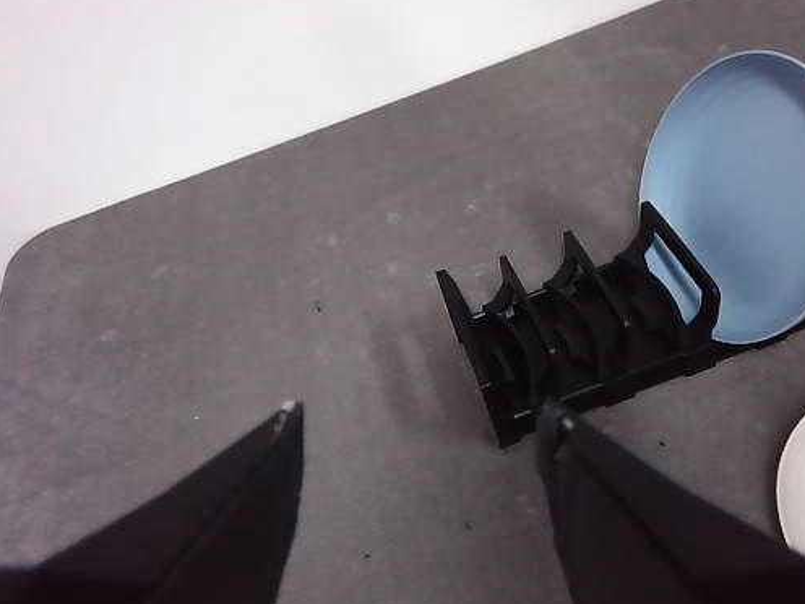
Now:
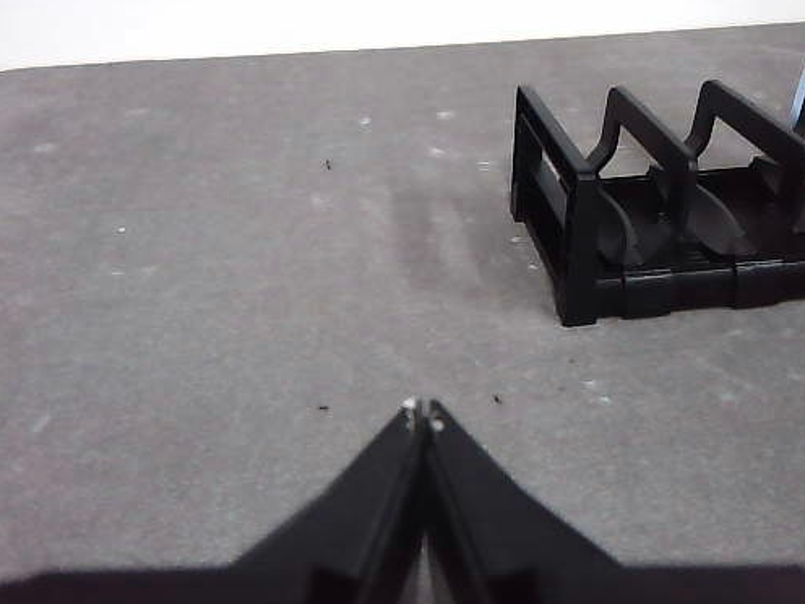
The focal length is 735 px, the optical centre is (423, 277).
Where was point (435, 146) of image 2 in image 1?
[391, 263]
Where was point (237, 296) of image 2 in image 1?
hidden
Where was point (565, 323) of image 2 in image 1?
[501, 446]
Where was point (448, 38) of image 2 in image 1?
[377, 100]
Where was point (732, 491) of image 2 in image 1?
hidden
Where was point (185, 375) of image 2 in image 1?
hidden
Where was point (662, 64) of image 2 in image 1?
[557, 98]
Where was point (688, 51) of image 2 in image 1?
[578, 70]
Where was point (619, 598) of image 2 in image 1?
on the gripper
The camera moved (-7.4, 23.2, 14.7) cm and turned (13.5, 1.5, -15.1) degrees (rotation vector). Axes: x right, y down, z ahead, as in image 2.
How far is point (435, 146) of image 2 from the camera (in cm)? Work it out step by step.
Match in image 1: (391, 263)
Lens distortion: small
With the camera's turn undone = (391, 263) rotated by (-13.5, -1.5, 15.1) degrees = (353, 426)
Disparity in y = 426 - 146 = 280 px
Pixels from centre = 426 - 277 = 149 px
Depth = (focal length * move down - pixels from centre * move ahead) / disparity = (735 * 23.2 - 149 * 14.7) / 280 = (17052 - 2190.3) / 280 = 14861.7 / 280 = 53.1 cm
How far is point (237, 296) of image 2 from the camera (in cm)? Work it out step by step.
Match in image 1: hidden, so can't triangulate
Depth by eye ~ 37.4 cm
